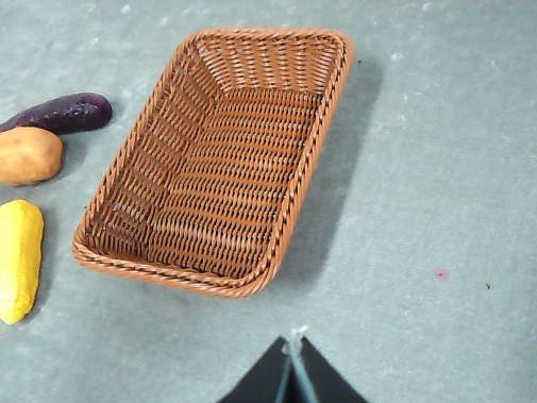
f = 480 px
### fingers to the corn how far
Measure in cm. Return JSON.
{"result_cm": 41.8}

